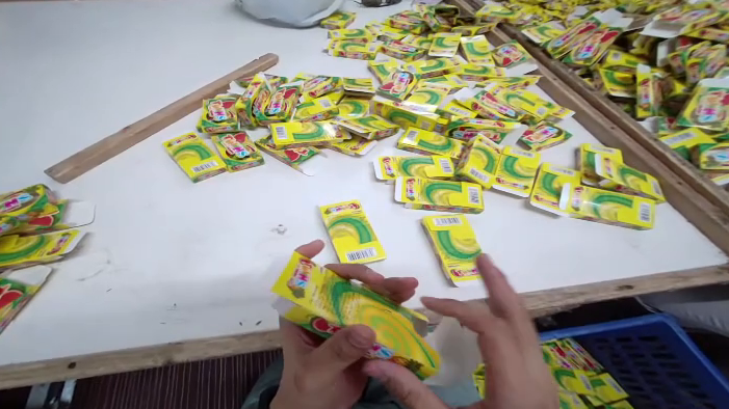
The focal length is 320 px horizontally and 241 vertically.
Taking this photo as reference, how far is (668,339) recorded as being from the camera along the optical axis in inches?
28.58

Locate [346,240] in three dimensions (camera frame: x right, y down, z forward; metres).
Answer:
(-0.025, 0.059, 0.402)

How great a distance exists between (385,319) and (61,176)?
0.521 meters

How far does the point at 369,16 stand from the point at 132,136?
0.730 metres

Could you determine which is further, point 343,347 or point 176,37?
point 176,37

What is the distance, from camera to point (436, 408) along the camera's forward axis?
17.0cm

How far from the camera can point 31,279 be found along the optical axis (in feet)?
1.051

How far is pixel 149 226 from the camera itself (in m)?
0.399

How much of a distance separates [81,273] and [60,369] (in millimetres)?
136

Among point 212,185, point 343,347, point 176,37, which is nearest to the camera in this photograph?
point 343,347

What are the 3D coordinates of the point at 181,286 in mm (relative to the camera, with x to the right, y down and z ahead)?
(-216, 128, 358)

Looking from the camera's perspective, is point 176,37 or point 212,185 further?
point 176,37

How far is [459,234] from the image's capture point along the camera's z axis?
432 millimetres

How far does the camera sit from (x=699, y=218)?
53.1 cm

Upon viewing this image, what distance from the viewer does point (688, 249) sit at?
0.500 m

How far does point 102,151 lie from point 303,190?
32.4 centimetres

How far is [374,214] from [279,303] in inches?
11.49

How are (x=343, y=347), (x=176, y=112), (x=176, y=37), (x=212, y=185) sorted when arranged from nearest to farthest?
(x=343, y=347)
(x=212, y=185)
(x=176, y=112)
(x=176, y=37)

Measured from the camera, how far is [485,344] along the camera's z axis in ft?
0.572

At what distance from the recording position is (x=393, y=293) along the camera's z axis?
224 millimetres

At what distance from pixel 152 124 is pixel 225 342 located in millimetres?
448

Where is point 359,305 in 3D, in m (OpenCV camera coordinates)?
(-0.004, 0.079, 0.195)
